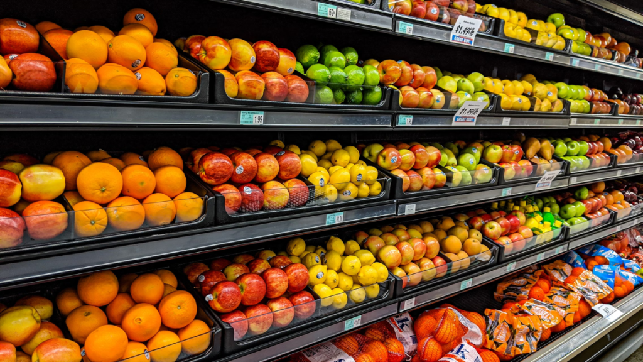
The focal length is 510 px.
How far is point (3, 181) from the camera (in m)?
0.79
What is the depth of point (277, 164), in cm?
112.0
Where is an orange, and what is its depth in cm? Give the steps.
Position in the image: (100, 183)
Endpoints: (76, 181), (122, 184)
Size in the image = sqrt((122 - 76)^2 + (184 - 181)^2) = 46 px
Actual size: about 8.0 cm
Distance = focal length * actual size / size in the image = 510 * 8.0 / 46 = 88.7 cm
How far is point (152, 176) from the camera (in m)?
0.94
